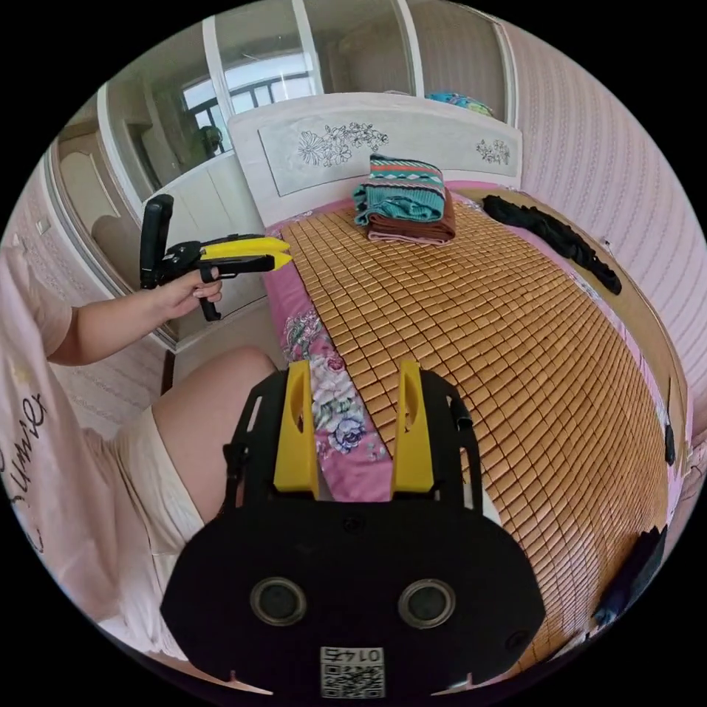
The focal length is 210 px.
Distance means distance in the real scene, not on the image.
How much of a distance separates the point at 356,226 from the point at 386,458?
0.696 m

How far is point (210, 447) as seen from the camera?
22.9cm

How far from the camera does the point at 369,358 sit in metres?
0.366

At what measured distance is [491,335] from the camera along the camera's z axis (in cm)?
36.6

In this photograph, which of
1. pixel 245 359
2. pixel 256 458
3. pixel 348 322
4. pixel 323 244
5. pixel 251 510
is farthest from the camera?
pixel 323 244

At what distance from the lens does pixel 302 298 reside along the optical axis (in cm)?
47.7

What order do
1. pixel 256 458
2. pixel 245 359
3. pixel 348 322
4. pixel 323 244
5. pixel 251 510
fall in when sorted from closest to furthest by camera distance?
pixel 251 510 → pixel 256 458 → pixel 245 359 → pixel 348 322 → pixel 323 244

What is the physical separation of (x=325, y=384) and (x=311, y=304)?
0.660ft

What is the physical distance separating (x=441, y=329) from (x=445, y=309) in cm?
5.6

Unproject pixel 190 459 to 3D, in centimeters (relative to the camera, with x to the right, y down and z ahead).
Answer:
(-22.8, 14.4, 21.3)

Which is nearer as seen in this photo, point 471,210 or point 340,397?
point 340,397

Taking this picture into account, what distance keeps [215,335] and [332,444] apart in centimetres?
133.5

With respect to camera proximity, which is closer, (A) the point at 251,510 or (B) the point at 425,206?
(A) the point at 251,510

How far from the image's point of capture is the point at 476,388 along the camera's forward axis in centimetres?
31.0

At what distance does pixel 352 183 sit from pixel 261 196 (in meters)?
0.400

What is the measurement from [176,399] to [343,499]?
32.3cm

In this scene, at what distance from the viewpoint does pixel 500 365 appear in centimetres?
32.7

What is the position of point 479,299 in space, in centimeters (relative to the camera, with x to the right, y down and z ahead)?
(28.6, -12.4, 41.2)

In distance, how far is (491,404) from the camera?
0.293m

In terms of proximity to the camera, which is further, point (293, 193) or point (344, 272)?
point (293, 193)

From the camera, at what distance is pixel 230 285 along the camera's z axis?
3.548 ft

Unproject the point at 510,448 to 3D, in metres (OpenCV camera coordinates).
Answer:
(0.249, 0.148, 0.252)

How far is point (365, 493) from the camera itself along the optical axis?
0.855 feet
